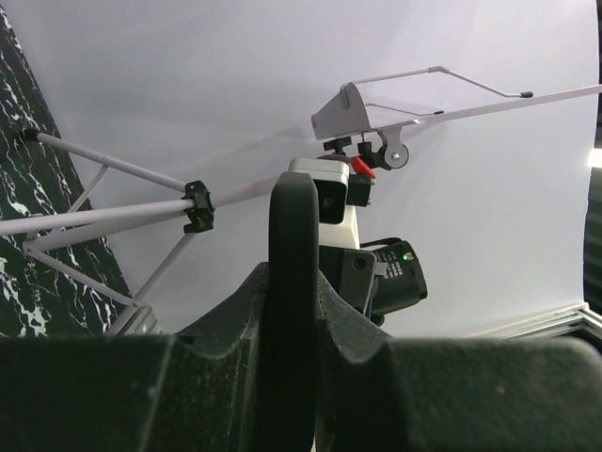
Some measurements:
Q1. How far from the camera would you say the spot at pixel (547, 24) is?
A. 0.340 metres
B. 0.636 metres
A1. B

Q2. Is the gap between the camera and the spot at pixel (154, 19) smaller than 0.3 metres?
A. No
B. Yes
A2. A

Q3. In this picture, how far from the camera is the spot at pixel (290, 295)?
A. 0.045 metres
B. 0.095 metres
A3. B

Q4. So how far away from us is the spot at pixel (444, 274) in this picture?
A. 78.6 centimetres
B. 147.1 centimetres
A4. A

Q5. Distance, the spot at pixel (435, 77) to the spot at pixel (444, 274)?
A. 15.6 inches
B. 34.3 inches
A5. A

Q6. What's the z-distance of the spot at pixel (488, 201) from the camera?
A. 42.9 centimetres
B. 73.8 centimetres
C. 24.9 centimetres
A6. B

